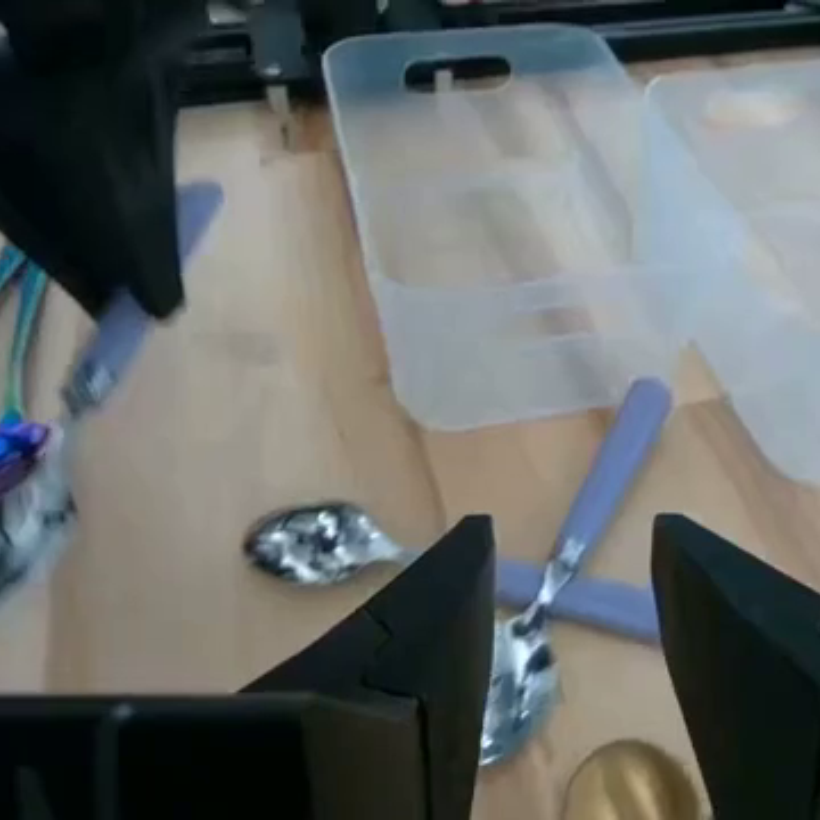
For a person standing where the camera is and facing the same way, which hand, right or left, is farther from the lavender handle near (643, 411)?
Left.
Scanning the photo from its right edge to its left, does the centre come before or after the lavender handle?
After.
